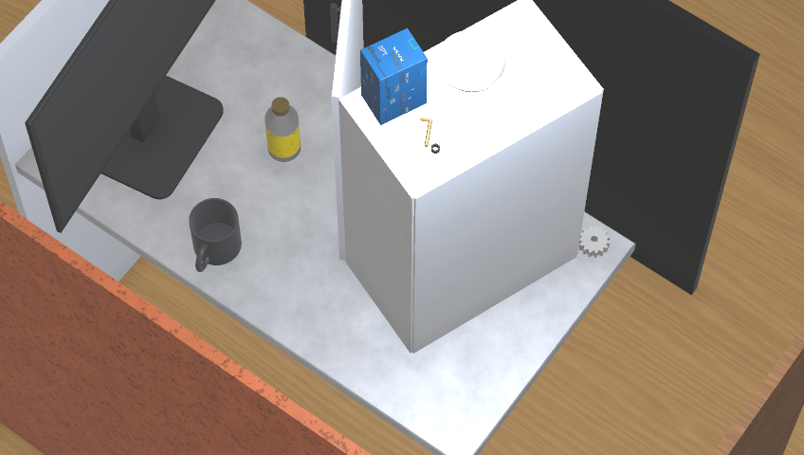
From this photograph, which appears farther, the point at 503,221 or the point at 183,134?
the point at 183,134

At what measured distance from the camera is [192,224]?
12.352 feet

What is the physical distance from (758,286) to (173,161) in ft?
4.41

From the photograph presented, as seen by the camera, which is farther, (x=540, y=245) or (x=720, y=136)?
(x=720, y=136)

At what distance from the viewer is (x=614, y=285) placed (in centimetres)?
457.7

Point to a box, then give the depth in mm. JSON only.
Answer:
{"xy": [393, 76], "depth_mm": 3190}

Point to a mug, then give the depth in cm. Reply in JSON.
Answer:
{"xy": [214, 232], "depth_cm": 381.7}

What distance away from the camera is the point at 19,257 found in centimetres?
346.0

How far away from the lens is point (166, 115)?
154.19 inches

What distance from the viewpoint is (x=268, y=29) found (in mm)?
4009

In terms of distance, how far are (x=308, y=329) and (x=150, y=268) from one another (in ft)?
3.06

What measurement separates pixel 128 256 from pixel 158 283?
0.09m

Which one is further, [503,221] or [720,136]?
[720,136]

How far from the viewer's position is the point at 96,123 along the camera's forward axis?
142.27 inches

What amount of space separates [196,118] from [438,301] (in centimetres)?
60.6

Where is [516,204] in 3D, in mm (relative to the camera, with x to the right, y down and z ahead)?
(176, -36, 3467)

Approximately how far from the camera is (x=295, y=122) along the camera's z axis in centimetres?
379.9

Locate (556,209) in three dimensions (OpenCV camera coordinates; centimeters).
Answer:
(24.5, -2.9, 357.7)

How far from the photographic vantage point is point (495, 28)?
337.0cm
